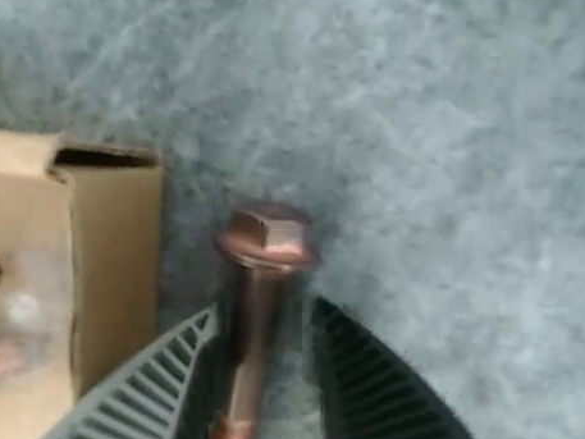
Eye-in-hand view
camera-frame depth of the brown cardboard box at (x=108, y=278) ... 11.8 centimeters.
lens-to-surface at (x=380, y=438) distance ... 9.0 centimeters.
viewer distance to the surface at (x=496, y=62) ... 13.0 centimeters.
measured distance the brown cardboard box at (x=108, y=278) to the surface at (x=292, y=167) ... 5.1 centimeters.
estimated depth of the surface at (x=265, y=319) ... 12.2 centimeters.
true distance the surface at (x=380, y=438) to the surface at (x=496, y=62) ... 8.5 centimeters.
